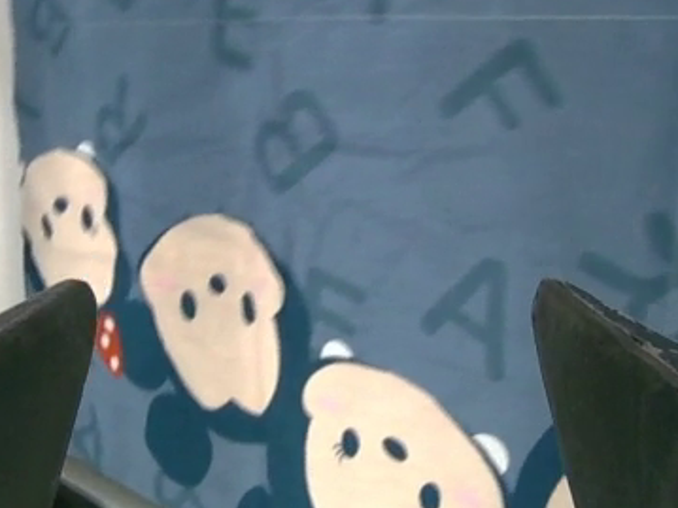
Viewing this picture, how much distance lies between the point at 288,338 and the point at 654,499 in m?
0.371

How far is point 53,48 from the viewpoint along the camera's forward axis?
0.569 metres

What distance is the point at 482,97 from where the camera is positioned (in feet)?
1.171

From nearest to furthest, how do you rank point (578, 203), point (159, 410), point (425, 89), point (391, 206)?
point (578, 203) < point (425, 89) < point (391, 206) < point (159, 410)

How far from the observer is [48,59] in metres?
0.575

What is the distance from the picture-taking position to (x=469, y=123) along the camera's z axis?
1.193 ft

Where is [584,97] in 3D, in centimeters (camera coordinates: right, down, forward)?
(11.0, -7.0, 32.7)

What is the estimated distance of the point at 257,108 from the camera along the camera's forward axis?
1.465ft

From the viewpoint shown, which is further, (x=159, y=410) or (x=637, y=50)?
(x=159, y=410)

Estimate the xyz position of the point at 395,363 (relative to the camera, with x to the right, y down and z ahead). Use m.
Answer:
(0.031, 0.060, 0.417)

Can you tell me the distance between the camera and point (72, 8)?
54.6cm

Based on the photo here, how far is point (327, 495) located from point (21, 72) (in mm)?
416

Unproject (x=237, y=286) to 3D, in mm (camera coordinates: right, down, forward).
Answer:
(-66, 20, 481)

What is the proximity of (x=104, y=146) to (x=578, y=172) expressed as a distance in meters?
0.358

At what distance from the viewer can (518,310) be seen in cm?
36.6

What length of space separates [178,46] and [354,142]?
0.156 metres

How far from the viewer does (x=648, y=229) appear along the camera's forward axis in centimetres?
32.1

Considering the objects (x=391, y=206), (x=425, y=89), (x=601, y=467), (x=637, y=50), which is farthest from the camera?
(x=391, y=206)

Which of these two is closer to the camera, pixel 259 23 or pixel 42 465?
pixel 42 465

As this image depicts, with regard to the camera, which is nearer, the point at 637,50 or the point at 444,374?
the point at 637,50

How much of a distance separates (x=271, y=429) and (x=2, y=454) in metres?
0.389

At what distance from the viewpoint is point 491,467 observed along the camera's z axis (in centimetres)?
39.2

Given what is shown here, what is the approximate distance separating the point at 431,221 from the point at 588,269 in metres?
0.084
